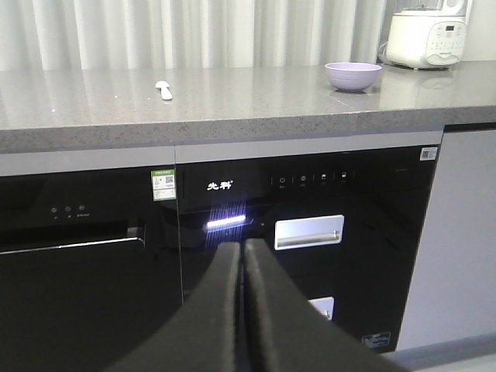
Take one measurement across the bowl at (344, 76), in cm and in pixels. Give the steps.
True size ≈ 11.7 cm
Edge pixels: (327, 76), (377, 76)
Size in the image = 377 - 327 = 50 px
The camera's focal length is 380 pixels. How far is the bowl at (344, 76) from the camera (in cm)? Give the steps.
Distance from the camera = focal length × true size / size in the image = 380 × 11.7 / 50 = 88.9 cm
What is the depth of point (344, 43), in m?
1.40
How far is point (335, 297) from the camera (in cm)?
99.9
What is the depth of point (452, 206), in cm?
95.2
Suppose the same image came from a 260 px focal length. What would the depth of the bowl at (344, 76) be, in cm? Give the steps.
Distance from the camera = focal length × true size / size in the image = 260 × 11.7 / 50 = 60.8 cm
